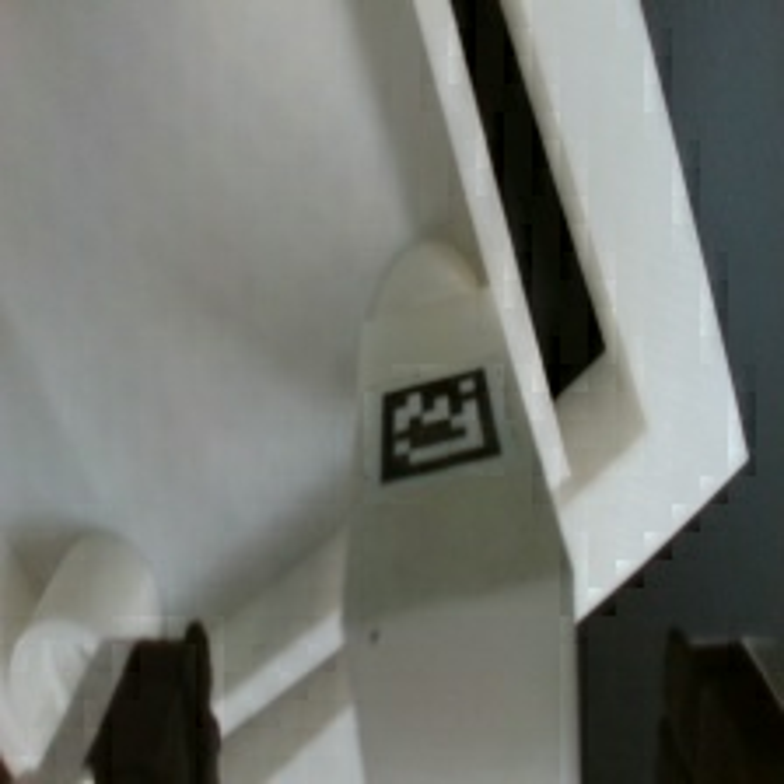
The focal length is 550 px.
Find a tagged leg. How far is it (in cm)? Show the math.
Pixel: (453, 526)
Edge pixels: (352, 520), (548, 509)
Span in pixels = √((548 − 352)² + (520 − 509)²) = 196 px
Actual span ≈ 3.0 cm
Depth = focal length × actual span ÷ span in pixels = 550 × 3.0 ÷ 196 = 8.4 cm
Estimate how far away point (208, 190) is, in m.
0.147
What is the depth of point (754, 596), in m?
0.182
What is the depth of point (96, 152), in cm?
14.5
